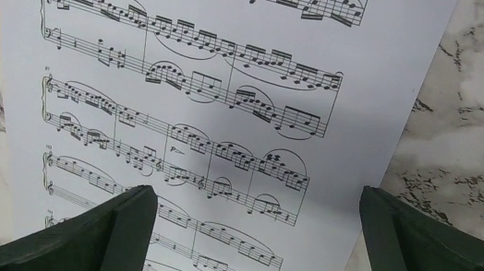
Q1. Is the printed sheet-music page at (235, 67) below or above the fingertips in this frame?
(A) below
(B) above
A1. (B) above

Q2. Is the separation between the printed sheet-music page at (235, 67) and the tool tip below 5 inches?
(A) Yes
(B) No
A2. (A) Yes

